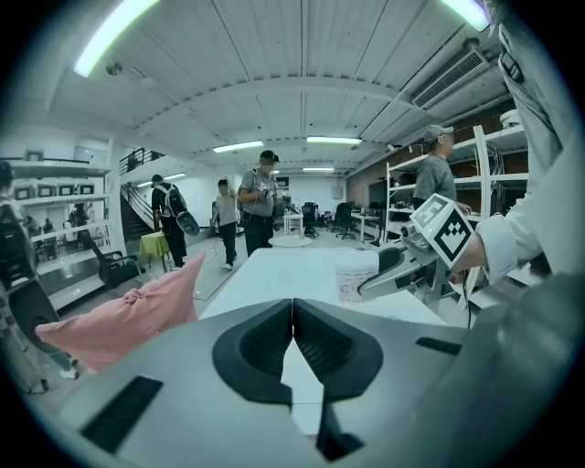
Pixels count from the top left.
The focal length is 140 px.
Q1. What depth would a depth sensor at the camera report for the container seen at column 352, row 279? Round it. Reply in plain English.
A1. The camera is 0.2 m from the container seen at column 352, row 279.

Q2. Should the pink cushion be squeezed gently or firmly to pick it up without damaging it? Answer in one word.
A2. Gently

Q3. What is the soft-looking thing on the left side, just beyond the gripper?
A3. A pink cushion

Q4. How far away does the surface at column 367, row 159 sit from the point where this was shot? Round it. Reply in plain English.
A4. Around 4.6 m.

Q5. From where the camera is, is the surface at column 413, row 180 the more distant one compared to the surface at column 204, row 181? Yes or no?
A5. No.

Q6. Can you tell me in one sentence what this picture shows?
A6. A gripper's view of a white table in a workshop-like room, with a pink cushion on the left, several people standing around, and someone on the right holding a device with a black-and-white marker on it.

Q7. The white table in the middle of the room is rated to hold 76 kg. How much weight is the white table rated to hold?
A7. 76 kg

